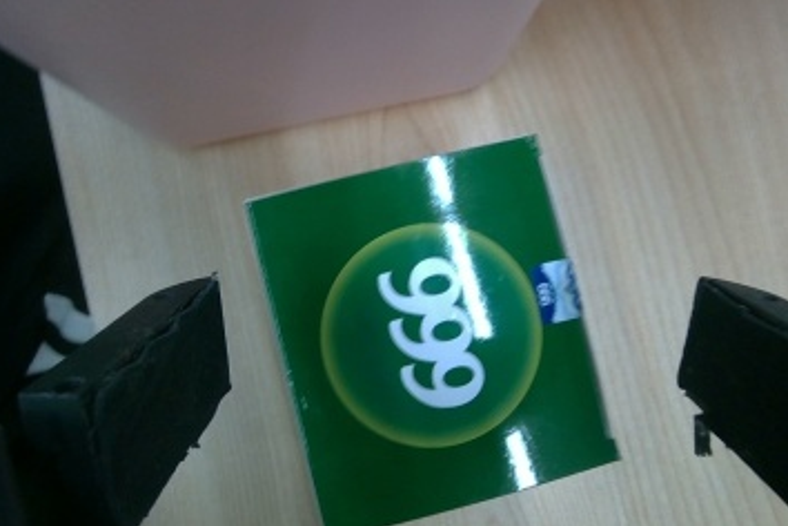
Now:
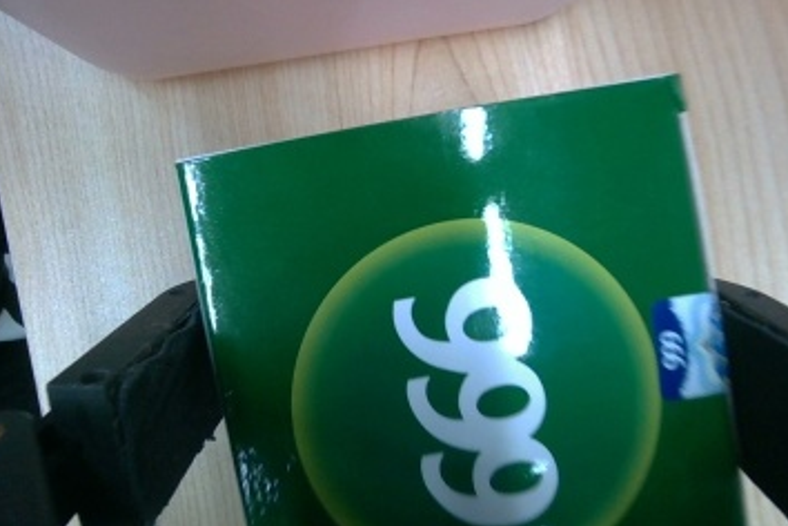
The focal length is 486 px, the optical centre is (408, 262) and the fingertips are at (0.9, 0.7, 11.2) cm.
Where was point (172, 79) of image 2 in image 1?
[205, 145]
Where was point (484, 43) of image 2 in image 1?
[433, 106]
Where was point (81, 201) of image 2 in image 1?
[138, 238]
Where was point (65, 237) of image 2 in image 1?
[126, 266]
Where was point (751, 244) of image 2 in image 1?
[640, 239]
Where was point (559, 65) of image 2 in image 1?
[489, 119]
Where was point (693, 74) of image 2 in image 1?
[586, 120]
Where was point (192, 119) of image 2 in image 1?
[220, 173]
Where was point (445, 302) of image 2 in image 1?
[408, 273]
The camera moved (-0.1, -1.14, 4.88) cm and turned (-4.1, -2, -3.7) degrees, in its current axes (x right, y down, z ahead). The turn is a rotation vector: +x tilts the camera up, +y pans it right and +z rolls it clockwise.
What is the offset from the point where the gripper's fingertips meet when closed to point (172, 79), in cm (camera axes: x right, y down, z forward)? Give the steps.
Match in image 1: (205, 145)
Lens distortion: small
With the camera's turn undone = (205, 145) rotated by (4.1, 2, 3.7) degrees = (230, 97)
Disparity in x = 230 - 172 = 58 px
Pixels from centre = 230 - 408 = -178 px
Depth = (focal length * move right - pixels from centre * move ahead) / disparity = (486 * (-0.1) - (-178) * 4.88) / 58 = (-48.6 - (-868.64)) / 58 = 820.04 / 58 = 14.1 cm
Right of the camera = (x - centre x) * depth / focal length = (172 - 408) * 14.1 / 486 = -6.8 cm
Down from the camera = (y - centre y) * depth / focal length = (79 - 262) * 14.1 / 486 = -5.3 cm
Offset = (right, down, depth) - fingertips = (-6.8, -5.3, 14.1) - (0.9, 0.7, 11.2) = (-7.7, -6.0, 2.9) cm
Between the fingers? no
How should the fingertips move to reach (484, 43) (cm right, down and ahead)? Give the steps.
Match in image 1: (433, 106)
Lens distortion: small
With the camera's turn undone = (433, 106) rotated by (4.1, 2, 3.7) degrees = (462, 69)
Disparity in y = 69 - 43 = 26 px
Pixels from centre = 69 - 262 = -193 px
Depth = (focal length * move down - pixels from centre * move ahead) / disparity = (486 * (-1.14) - (-193) * 4.88) / 26 = (-554.04 - (-941.84)) / 26 = 387.8 / 26 = 14.9 cm
Right of the camera = (x - centre x) * depth / focal length = (484 - 408) * 14.9 / 486 = 2.3 cm
Down from the camera = (y - centre y) * depth / focal length = (43 - 262) * 14.9 / 486 = -6.7 cm
Offset = (right, down, depth) - fingertips = (2.3, -6.7, 14.9) - (0.9, 0.7, 11.2) = (1.4, -7.4, 3.7) cm
Between the fingers? no
